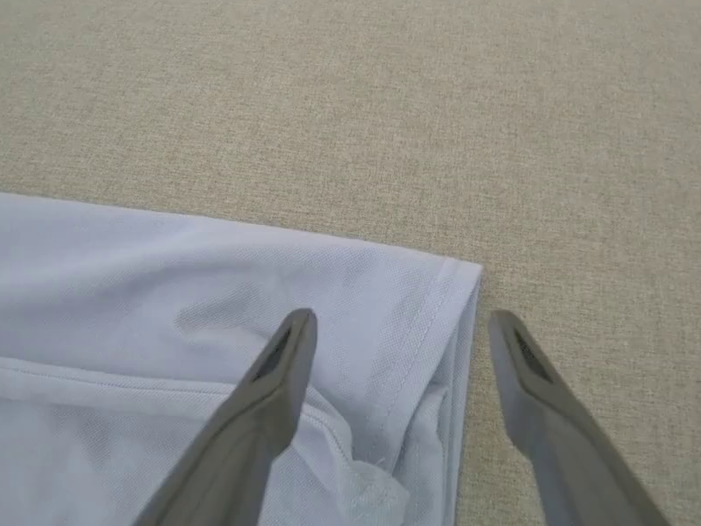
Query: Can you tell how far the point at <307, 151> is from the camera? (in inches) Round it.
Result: 10
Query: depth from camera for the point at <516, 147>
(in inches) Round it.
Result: 9
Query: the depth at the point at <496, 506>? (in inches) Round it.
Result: 7
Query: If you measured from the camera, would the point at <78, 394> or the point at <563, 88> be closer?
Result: point at <78, 394>
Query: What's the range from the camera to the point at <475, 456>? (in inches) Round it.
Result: 7
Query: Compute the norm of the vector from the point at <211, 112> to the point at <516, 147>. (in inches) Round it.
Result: 7
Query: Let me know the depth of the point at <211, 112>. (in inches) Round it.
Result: 11
